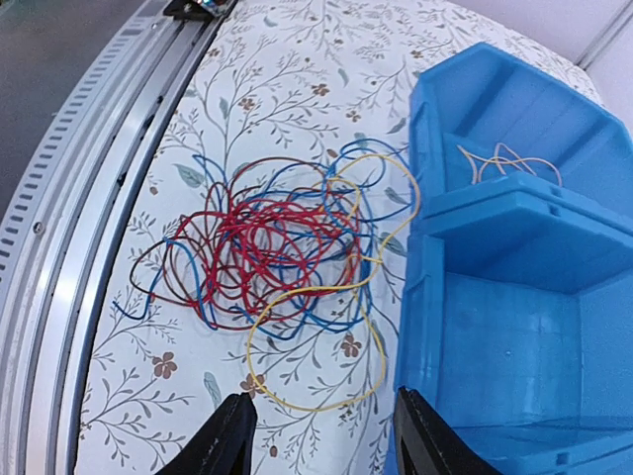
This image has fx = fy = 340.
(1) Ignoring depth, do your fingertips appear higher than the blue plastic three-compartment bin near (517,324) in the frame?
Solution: no
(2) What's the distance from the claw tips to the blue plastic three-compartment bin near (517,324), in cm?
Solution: 24.1 cm
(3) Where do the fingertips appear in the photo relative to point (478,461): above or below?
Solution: above
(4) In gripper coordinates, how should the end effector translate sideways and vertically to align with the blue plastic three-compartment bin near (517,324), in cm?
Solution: right 17.7 cm, down 9.3 cm
